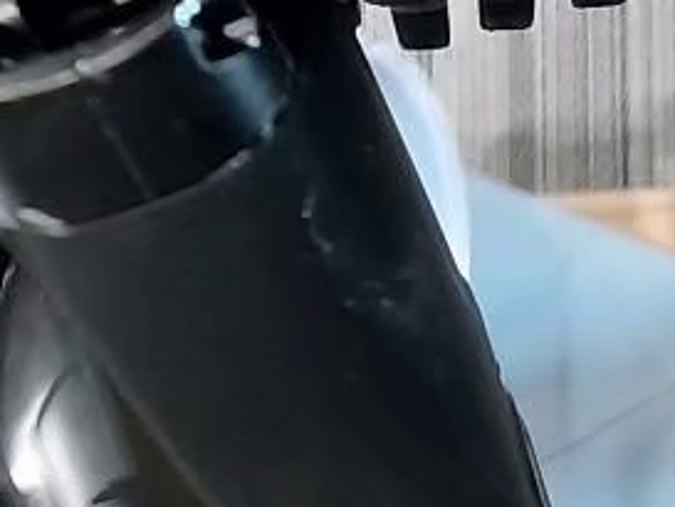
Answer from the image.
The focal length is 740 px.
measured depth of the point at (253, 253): 0.07 m
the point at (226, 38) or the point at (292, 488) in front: the point at (226, 38)
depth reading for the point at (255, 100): 0.06 m
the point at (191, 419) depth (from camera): 0.08 m
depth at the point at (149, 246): 0.07 m
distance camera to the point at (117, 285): 0.07 m
